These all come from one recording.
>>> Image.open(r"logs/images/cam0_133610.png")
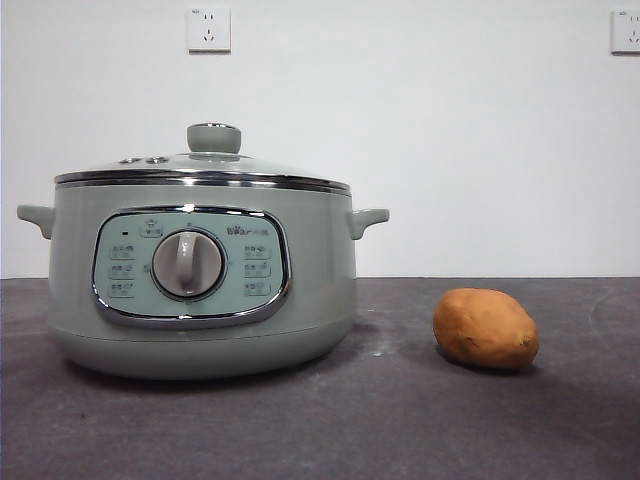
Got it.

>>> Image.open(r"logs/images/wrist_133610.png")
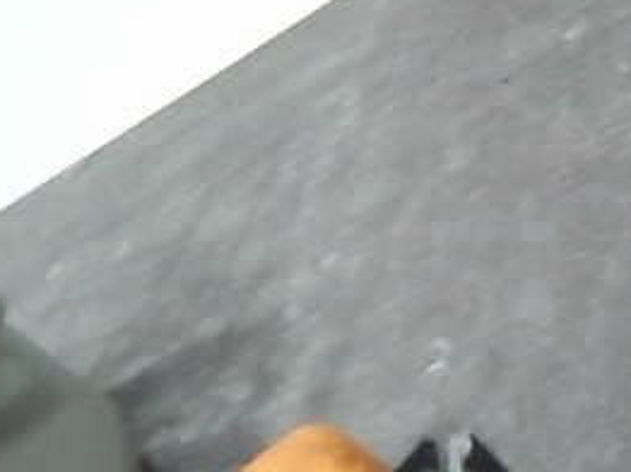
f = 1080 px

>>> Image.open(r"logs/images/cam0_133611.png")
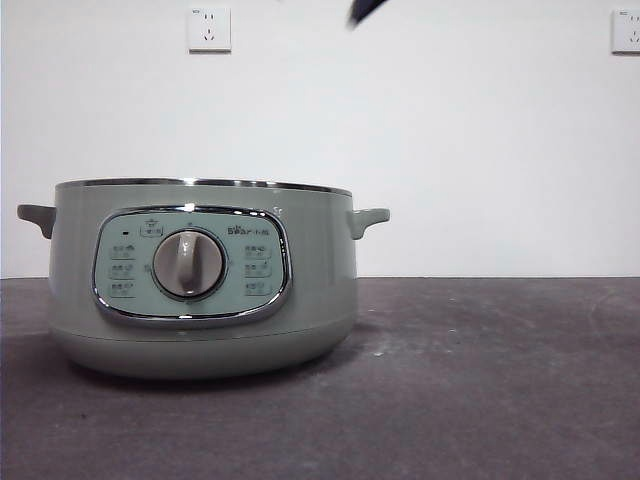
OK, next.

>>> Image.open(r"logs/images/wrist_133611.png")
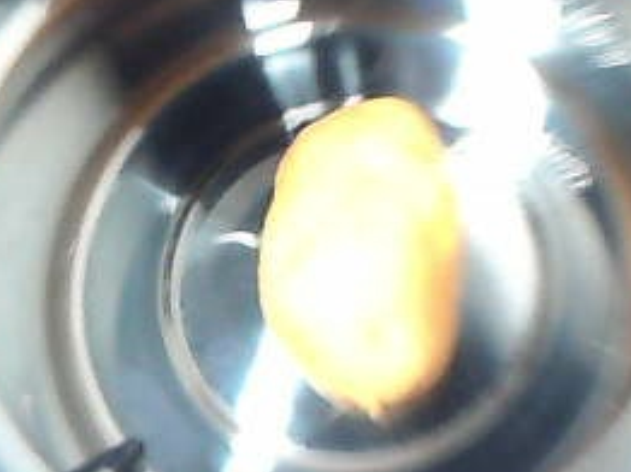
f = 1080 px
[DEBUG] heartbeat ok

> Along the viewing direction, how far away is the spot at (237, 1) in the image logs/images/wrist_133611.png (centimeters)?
Looks like 34.2 centimeters.
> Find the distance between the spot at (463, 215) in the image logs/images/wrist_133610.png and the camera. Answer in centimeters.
It's about 44.6 centimeters away.
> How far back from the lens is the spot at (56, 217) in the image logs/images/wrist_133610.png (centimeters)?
86.0 centimeters.
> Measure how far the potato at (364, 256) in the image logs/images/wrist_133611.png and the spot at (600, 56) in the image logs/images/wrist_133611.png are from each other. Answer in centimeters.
9.1 centimeters
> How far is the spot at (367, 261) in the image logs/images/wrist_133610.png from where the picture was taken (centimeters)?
47.3 centimeters, roughly.
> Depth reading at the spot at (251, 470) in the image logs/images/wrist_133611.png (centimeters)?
The camera is 37.0 centimeters from the spot at (251, 470) in the image logs/images/wrist_133611.png.
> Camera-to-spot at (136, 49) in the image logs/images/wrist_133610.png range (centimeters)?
Around 89.2 centimeters.
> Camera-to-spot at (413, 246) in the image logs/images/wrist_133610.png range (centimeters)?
About 45.5 centimeters.
